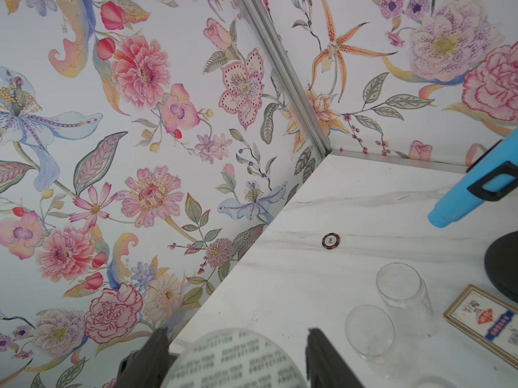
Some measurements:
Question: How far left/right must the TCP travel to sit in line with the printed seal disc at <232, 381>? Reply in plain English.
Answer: I'd say 0.2 cm to the left.

